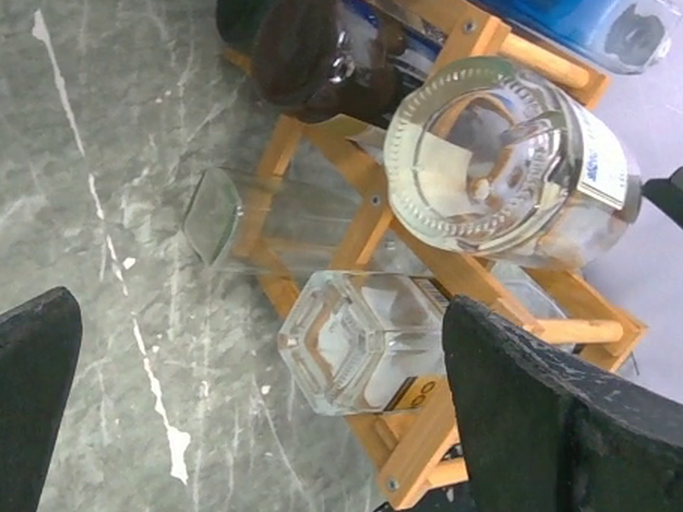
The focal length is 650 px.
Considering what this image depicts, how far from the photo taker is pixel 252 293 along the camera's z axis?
0.492 meters

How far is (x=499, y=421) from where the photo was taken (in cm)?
11.2

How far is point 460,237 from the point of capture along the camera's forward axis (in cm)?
28.8

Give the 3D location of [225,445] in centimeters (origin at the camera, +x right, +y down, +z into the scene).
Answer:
(-8.2, 13.3, 45.7)

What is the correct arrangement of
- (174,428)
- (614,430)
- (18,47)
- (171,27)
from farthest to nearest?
(171,27) → (174,428) → (18,47) → (614,430)

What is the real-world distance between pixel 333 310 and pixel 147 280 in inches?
6.11

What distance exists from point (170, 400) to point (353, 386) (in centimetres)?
15.7

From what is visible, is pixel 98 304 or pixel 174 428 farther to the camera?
pixel 174 428

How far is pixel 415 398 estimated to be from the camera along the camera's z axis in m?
0.371

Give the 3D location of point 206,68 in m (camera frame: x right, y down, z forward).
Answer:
(-0.105, -0.145, 0.487)

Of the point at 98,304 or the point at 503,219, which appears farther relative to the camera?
the point at 98,304

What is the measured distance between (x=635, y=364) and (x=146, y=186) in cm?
72.6

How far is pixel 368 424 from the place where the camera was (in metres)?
0.371

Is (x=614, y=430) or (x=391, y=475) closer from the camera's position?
(x=614, y=430)

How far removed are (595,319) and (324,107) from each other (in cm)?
20.3

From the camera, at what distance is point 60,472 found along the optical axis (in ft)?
1.233

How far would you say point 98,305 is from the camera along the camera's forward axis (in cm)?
40.4

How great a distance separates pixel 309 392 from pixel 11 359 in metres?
0.251

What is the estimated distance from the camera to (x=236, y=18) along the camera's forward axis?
423mm

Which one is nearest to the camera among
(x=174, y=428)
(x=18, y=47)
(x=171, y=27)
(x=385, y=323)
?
(x=385, y=323)

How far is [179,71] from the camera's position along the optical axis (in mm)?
470

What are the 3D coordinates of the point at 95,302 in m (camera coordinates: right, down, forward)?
(-0.157, 0.030, 0.403)
